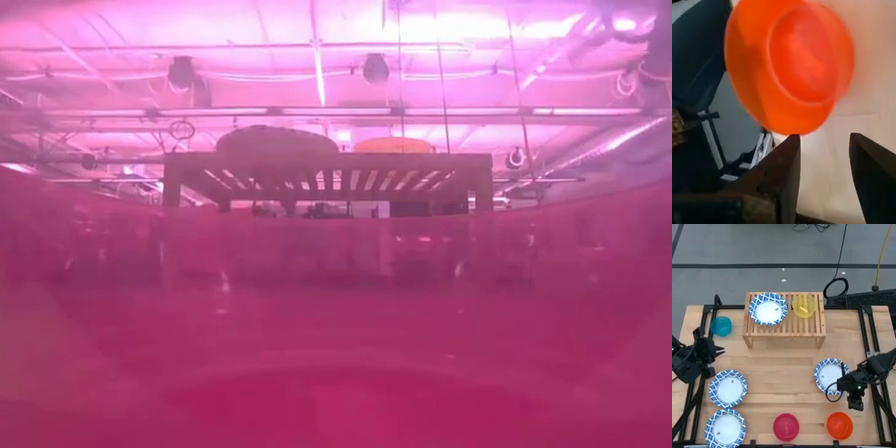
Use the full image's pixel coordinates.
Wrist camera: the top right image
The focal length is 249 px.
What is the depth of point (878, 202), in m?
0.075
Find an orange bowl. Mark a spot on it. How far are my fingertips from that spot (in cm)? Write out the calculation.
Where the fingertips would meet: at (823, 143), depth ≈ 10.9 cm
Orange bowl: at (786, 58), depth ≈ 23.4 cm
Ahead = object depth − fingertip depth = 23.4 − 10.9 = 12.5 cm
Right of the fingertips ≈ -2.2 cm
Down from the fingertips ≈ -5.9 cm
Distance = √(ahead² + right² + down²) = √(12.5² + (-2.2)² + (-5.9)²) = 14.0 cm
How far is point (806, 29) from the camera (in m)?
0.211
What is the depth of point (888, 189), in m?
0.068
